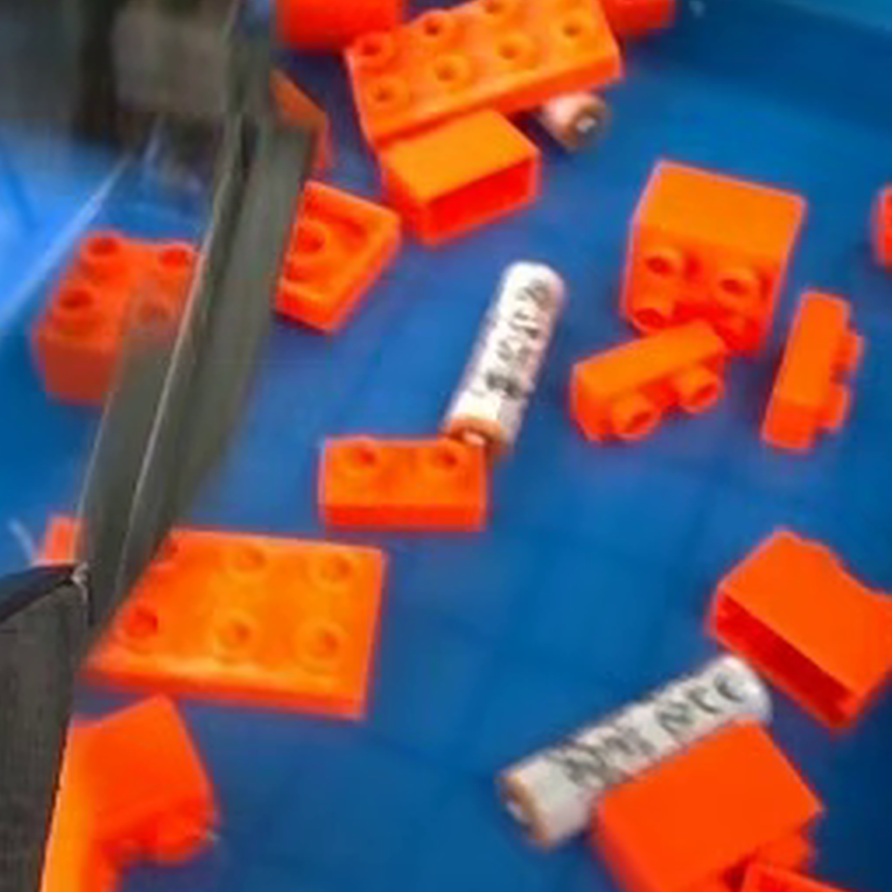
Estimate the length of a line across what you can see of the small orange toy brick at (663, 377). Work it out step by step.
True size: about 3.2 cm
Opposite edges: (576, 413), (726, 353)
Size in pixels = sqrt((726 - 576)^2 + (413 - 353)^2) = 162 px
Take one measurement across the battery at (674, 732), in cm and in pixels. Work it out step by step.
True size: about 4.5 cm
Opposite edges: (514, 816), (762, 686)
Size in pixels = sqrt((762 - 514)^2 + (816 - 686)^2) = 280 px
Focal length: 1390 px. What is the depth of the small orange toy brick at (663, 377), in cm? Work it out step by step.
Distance = focal length * true size / size in pixels = 1390 * 3.2 / 162 = 27.5 cm
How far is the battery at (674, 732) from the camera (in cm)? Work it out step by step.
Distance = focal length * true size / size in pixels = 1390 * 4.5 / 280 = 22.3 cm
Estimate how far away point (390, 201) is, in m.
0.302
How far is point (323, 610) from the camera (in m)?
0.235
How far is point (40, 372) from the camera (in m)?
0.269
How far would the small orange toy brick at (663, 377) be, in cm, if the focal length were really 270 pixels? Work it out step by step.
Distance = focal length * true size / size in pixels = 270 * 3.2 / 162 = 5.3 cm
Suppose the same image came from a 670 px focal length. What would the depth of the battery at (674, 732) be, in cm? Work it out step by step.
Distance = focal length * true size / size in pixels = 670 * 4.5 / 280 = 10.8 cm
